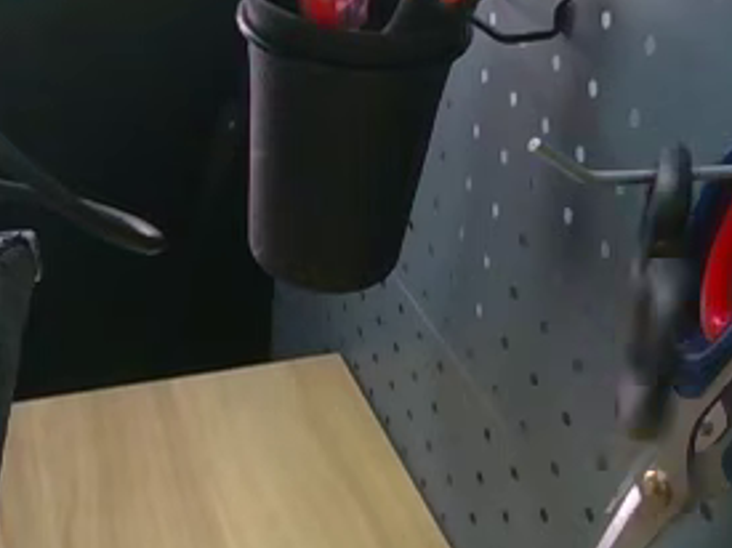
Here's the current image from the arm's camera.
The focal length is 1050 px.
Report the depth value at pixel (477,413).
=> approximately 0.490 metres
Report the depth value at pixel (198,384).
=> approximately 0.606 metres
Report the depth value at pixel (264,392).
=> approximately 0.606 metres
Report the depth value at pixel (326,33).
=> approximately 0.325 metres
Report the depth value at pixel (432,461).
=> approximately 0.545 metres
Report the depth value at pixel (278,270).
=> approximately 0.401 metres
